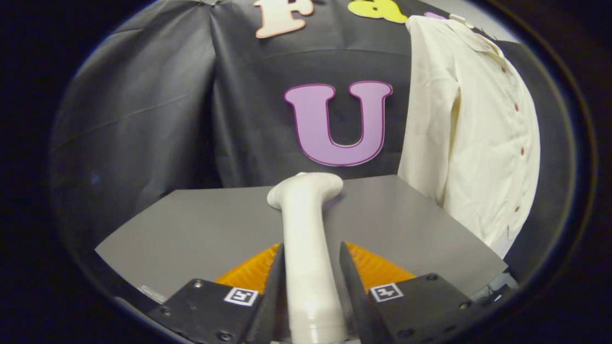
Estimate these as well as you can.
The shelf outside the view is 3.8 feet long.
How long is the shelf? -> The shelf is 3.8 feet long.
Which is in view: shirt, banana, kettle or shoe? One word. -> Shirt
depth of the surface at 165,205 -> 27.8 centimetres
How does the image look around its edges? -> The edges are dark and curved, like a fisheye view.
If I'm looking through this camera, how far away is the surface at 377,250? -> 14.3 centimetres
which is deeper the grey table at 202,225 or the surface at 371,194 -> The surface at 371,194
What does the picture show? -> A gripper is at a long white object on a grey surface, with a white buttoned shirt and colourful letters against a black backdrop.
